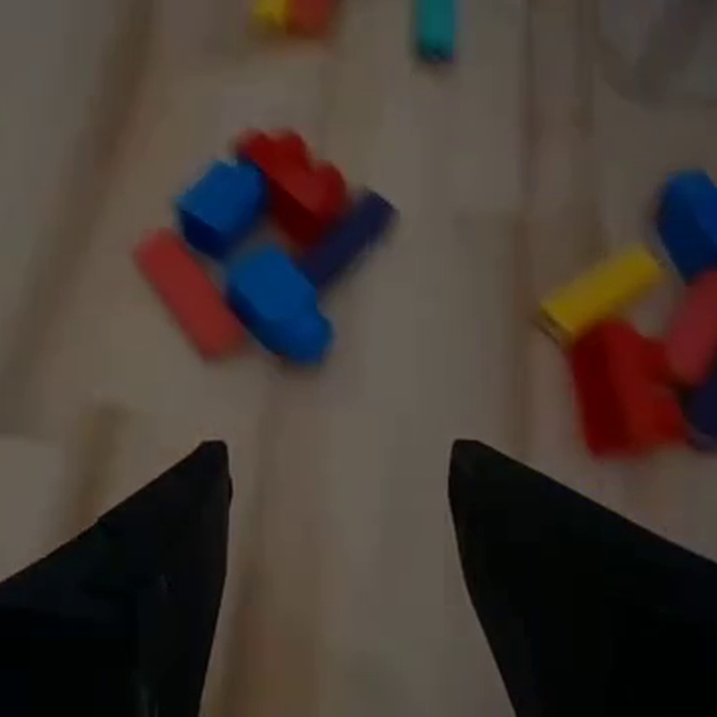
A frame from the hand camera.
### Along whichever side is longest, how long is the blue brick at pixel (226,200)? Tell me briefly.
Maybe 5.3 centimeters.

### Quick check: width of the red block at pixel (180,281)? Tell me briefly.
It measures about 2.6 centimeters.

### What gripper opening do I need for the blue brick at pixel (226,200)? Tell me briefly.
3.7 centimeters or so.

